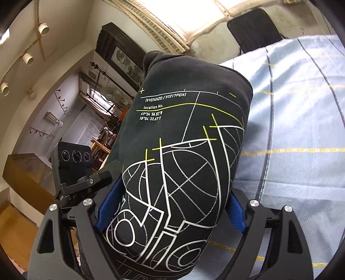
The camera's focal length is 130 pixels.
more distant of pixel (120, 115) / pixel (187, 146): pixel (120, 115)
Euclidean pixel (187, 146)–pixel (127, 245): 8 cm
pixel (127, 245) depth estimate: 7 cm
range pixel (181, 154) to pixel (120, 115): 385 cm
